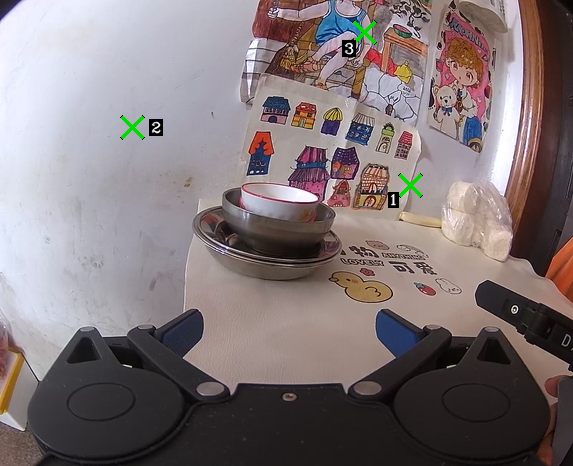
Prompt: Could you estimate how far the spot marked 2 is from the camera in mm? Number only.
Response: 362

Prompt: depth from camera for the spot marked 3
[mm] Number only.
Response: 381

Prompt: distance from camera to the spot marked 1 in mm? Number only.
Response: 563

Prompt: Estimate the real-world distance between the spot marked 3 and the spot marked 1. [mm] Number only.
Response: 356

